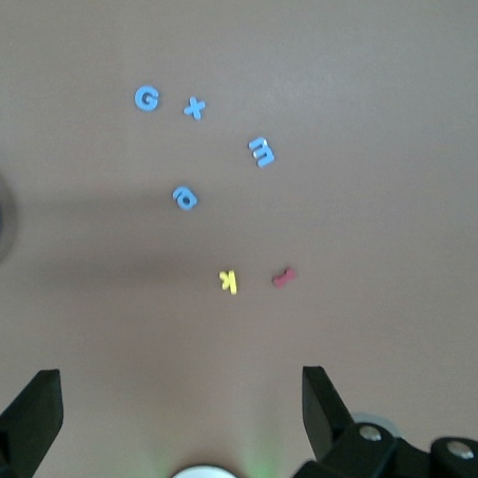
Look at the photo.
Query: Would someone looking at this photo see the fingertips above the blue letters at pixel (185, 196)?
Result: no
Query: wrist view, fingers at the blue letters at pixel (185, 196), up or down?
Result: up
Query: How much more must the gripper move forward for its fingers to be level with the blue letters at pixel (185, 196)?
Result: 42.8 centimeters
